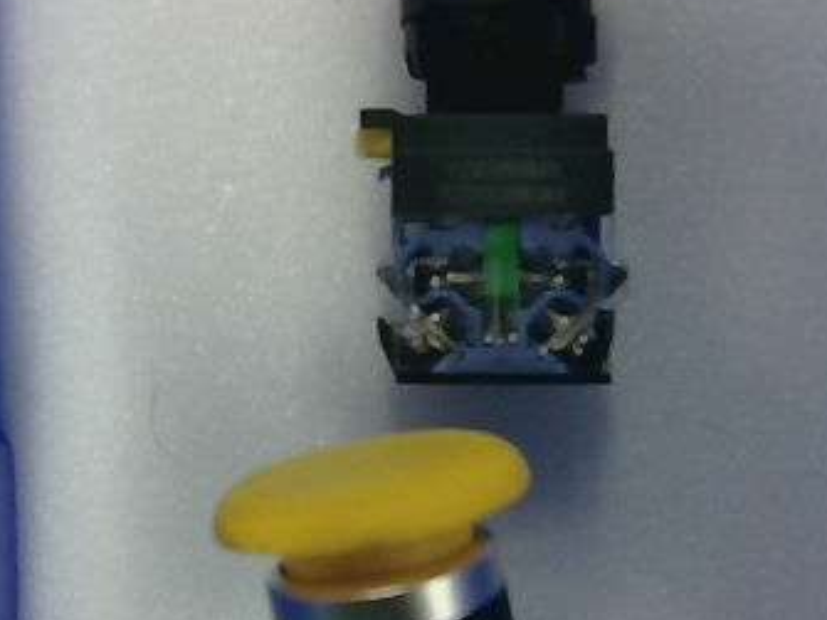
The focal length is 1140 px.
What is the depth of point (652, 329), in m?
0.199
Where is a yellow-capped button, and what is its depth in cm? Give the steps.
Pixel: (386, 505)
Opposite edges: (218, 536), (528, 484)
Size in the image = sqrt((528 - 218)^2 + (536 - 484)^2) = 314 px
Actual size: about 4.2 cm
Distance from the camera = focal length * actual size / size in the image = 1140 * 4.2 / 314 = 15.2 cm
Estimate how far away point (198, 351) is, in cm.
20.1
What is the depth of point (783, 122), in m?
0.196
